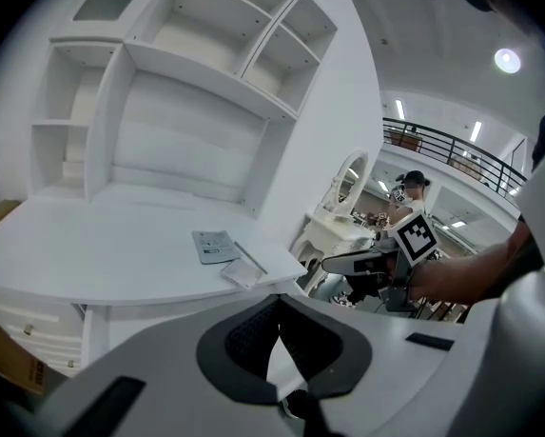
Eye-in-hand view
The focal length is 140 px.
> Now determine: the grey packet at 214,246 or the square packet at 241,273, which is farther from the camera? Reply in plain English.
Comparing the square packet at 241,273 and the grey packet at 214,246, the more distant object is the grey packet.
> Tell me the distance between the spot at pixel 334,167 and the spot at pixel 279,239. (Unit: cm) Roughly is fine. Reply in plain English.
The straight-line distance between the spot at pixel 334,167 and the spot at pixel 279,239 is 86 cm.
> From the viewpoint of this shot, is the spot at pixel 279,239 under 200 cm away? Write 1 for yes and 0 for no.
1
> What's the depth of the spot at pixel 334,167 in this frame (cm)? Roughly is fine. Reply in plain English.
The estimated depth of the spot at pixel 334,167 from the camera is 125 cm.
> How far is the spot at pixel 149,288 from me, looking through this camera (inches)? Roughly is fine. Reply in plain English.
The distance from the camera to the spot at pixel 149,288 is 8 in.
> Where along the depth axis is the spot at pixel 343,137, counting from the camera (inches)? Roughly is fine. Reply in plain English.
From where the picture was taken, the spot at pixel 343,137 is about 44 in away.
